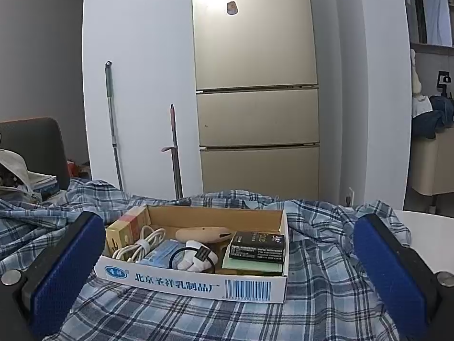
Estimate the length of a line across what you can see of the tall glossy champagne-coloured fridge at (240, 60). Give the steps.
Physical span ≈ 51.0 cm
Endpoints: (195, 62), (315, 57)
Span in pixels = √((315 − 195)² + (62 − 57)²) = 120 px
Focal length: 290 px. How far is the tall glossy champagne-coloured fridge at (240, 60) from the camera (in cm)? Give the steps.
Distance = focal length × physical span ÷ span in pixels = 290 × 51.0 ÷ 120 = 123.2 cm
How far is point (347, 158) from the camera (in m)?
1.604
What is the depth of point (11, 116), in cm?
235.6
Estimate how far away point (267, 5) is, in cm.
116.8
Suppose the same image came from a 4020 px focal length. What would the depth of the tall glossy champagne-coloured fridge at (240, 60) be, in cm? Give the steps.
Distance = focal length × physical span ÷ span in pixels = 4020 × 51.0 ÷ 120 = 1708.5 cm
